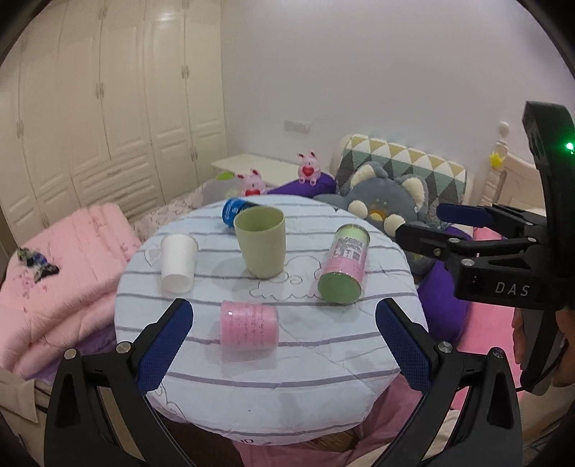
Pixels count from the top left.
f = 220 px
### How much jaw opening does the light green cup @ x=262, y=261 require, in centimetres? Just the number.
7.0

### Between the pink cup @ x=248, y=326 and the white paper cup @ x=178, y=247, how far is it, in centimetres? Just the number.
19.2

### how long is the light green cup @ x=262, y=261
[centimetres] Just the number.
12.0

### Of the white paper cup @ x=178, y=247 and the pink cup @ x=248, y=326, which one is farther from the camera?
white paper cup

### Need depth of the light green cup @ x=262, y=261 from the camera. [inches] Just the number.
13.4

